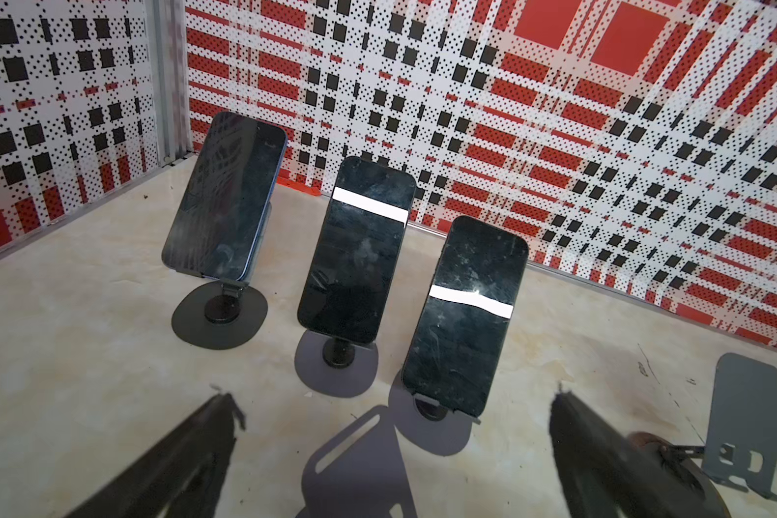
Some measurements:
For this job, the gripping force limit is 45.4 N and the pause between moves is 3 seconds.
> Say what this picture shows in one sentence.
Three phones with dark screens are propped on stands on a pale surface, in front of a red, white and black checked backdrop.
> What is the empty grey phone stand near <357, 465>'s position relative to the fingertips, in the tool frame in centimeters? Roughly is fine.
2 centimeters to the left, 10 centimeters down, 4 centimeters forward.
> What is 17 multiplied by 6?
It is 102.
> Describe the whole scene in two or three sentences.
Three dark phones stand on grey or black holders on a cream, marbled surface. Two more grey holders, one at the bottom and one on the right, are empty. Behind them are perforated panels with a red, white and black checked pattern, and two dark blurry gripper fingers show at the bottom.
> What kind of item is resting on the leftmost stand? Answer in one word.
Phone
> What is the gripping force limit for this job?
The gripping force limit is 45.4 N.
